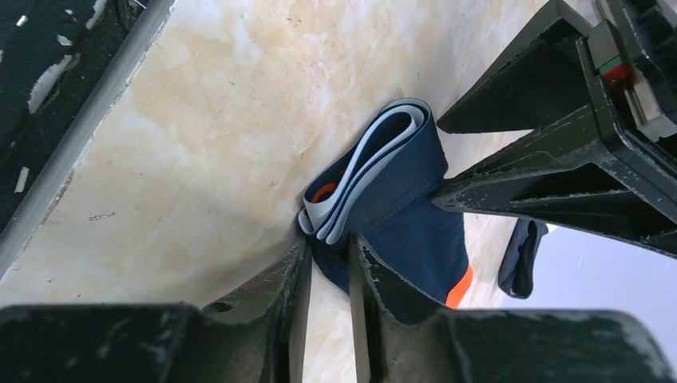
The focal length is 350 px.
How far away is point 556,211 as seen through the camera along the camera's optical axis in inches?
5.91

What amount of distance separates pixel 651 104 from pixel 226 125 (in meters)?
0.126

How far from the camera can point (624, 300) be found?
1.891 ft

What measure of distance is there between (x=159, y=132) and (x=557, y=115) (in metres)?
0.188

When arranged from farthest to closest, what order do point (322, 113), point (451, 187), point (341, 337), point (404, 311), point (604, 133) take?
1. point (341, 337)
2. point (451, 187)
3. point (322, 113)
4. point (604, 133)
5. point (404, 311)

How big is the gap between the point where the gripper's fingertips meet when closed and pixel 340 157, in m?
0.037

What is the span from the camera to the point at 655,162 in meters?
0.101

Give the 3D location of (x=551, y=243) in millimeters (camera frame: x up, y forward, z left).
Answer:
(-96, 658, -409)

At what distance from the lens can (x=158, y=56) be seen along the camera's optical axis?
0.282 feet

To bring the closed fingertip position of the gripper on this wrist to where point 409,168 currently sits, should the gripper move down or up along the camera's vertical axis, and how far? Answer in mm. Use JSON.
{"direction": "up", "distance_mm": 32}

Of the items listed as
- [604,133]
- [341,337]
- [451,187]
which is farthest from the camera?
[341,337]

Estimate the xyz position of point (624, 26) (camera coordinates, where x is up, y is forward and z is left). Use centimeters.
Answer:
(5.7, 11.6, -9.7)

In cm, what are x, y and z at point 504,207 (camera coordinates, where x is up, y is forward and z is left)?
(-0.6, 15.7, -7.6)

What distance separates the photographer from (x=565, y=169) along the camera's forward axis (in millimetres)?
112

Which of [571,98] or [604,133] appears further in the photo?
[571,98]

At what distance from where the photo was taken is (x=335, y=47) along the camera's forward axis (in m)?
0.128

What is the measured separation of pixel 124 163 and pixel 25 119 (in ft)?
0.071

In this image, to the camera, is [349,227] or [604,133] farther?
[349,227]

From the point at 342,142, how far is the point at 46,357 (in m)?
0.128

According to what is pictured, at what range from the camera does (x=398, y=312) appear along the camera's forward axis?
71 mm

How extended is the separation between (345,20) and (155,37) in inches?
2.73

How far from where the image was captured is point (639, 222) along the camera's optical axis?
0.451 ft

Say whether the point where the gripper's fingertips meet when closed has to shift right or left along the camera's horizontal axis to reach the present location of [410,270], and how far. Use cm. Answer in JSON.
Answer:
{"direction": "right", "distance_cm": 4.5}

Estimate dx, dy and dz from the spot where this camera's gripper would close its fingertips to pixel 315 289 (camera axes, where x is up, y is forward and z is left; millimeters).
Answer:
(-27, 23, 8)

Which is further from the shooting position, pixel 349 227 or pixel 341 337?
pixel 341 337

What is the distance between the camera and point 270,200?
130mm

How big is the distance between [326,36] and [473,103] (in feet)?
0.332
